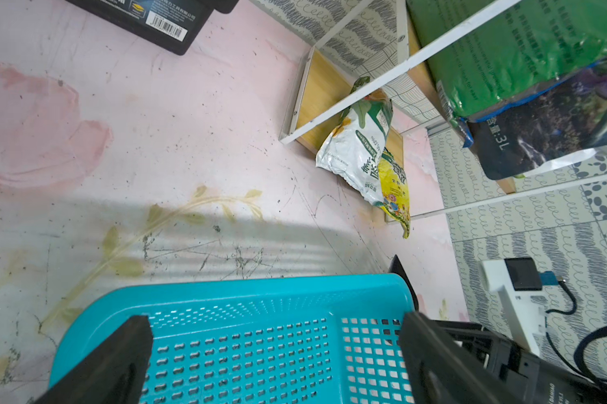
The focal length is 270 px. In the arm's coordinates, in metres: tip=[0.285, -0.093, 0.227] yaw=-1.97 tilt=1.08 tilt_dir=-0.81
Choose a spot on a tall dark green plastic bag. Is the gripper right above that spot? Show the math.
Tall dark green plastic bag: pixel (526, 63)
Where the gripper would land: (137, 326)
Offset right in the image ≈ 0.211 m
Offset up in the image ≈ 0.188 m
Image right, in the arm's axes = (cos(yaw), sin(yaw)) = (cos(-1.97), sin(-1.97)) = (-0.389, -0.921)
Image up, in the arm's axes = (-sin(yaw), cos(yaw)) = (0.921, -0.389)
Move = offset right × image right + offset up × image up = 0.211 × (-0.389, -0.921) + 0.188 × (0.921, -0.389) = (0.091, -0.267) m
Target = tip + move = (0.285, -0.093) + (0.091, -0.267) = (0.376, -0.360) m
Length of the move = √(0.091² + (-0.267)²) = 0.282 m
Lined up (within 0.02 m)? 0.282 ≥ 0.02, so no
